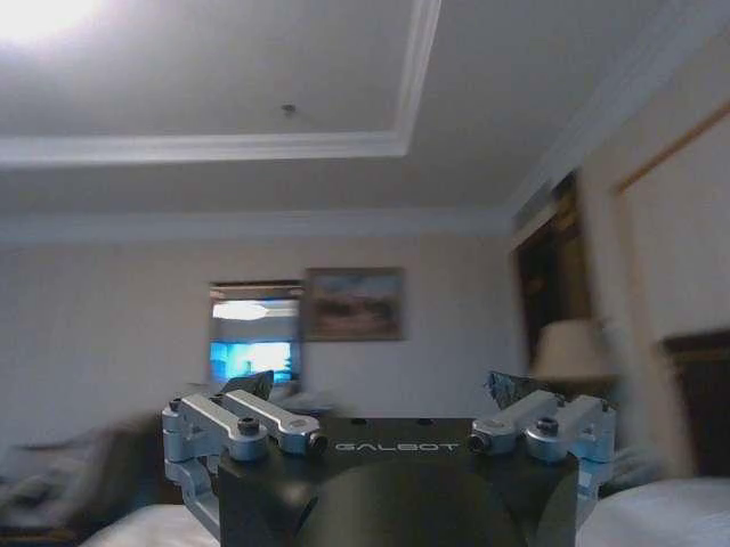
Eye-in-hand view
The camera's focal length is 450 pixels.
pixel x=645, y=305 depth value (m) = 2.084
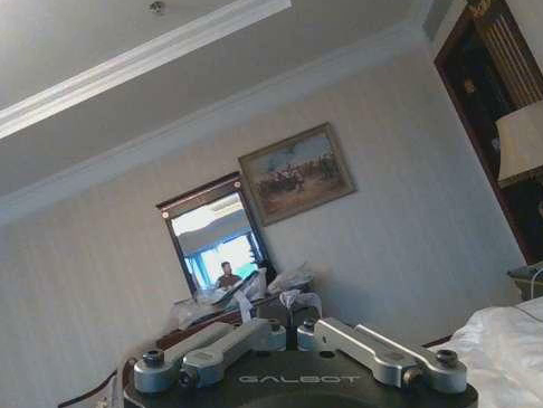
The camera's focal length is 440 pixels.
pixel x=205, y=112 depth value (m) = 3.672
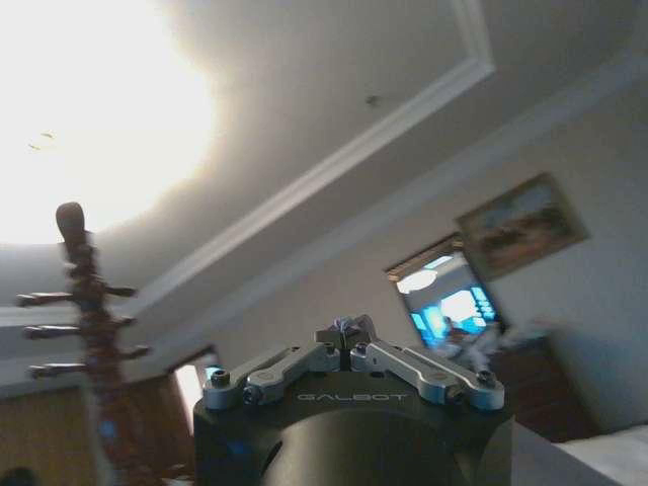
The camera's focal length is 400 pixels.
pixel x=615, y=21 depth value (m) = 2.587
